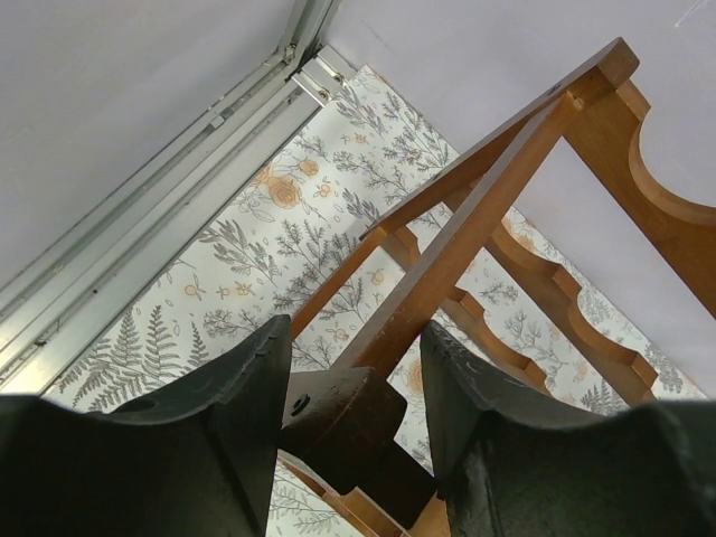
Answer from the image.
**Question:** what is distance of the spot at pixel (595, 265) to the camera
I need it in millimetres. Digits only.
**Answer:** 529

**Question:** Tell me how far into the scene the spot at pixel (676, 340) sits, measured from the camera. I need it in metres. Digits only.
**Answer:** 0.552

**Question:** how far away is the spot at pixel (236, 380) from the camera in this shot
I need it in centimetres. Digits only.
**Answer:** 9.0

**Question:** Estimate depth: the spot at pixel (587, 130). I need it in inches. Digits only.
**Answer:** 8.6

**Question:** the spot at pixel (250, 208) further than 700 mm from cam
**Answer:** No

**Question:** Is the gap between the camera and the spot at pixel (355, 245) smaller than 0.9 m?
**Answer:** Yes

